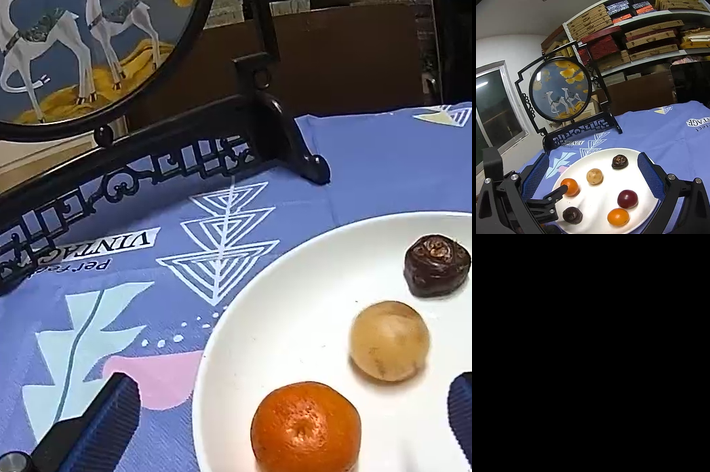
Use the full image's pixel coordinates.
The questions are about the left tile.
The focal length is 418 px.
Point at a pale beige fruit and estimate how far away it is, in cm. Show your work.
Position in the image: (388, 341)
Edges: (389, 300), (389, 384)
Span in the image = 384 − 300 = 84 px
Real span ≈ 4.2 cm
Distance = focal length × real span ÷ span in the image = 418 × 4.2 ÷ 84 = 20.9 cm
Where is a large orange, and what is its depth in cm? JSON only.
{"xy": [306, 436], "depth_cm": 14.9}
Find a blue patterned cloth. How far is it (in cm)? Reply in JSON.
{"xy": [435, 160], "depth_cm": 42.5}
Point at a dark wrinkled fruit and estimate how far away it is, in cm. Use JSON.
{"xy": [436, 267], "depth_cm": 24.7}
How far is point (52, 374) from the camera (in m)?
0.25
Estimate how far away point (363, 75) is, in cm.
103.2
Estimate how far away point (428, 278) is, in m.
0.25
